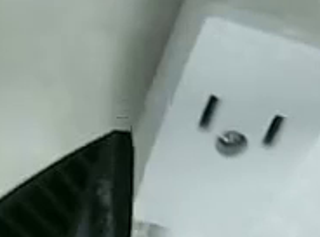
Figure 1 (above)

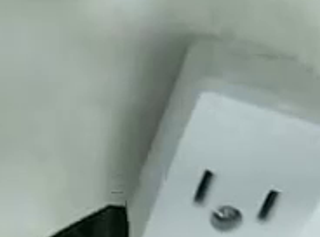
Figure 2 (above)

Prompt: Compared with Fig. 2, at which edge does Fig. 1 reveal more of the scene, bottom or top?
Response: bottom

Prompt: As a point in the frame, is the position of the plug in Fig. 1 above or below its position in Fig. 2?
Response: above

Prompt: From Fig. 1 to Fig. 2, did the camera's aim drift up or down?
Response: up

